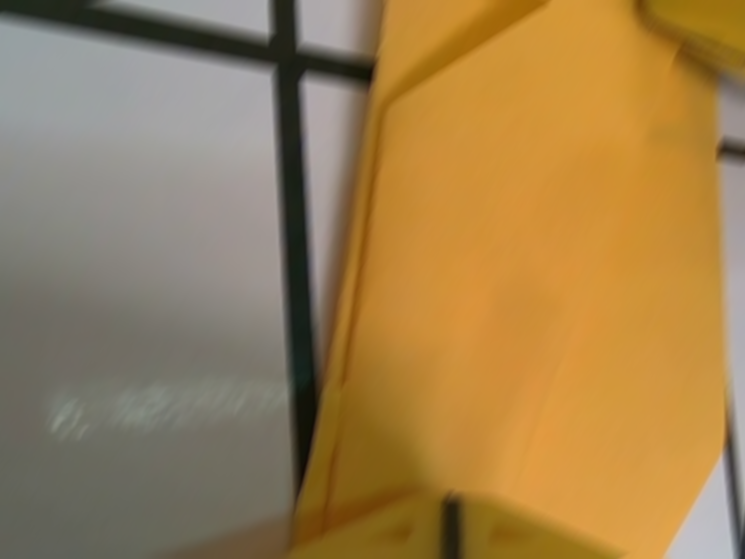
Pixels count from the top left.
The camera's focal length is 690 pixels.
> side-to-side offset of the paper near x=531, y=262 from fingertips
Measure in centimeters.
right: 1.3
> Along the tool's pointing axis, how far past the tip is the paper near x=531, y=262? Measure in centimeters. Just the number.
3.4
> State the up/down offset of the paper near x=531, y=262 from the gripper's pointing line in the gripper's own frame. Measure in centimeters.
up: 2.5
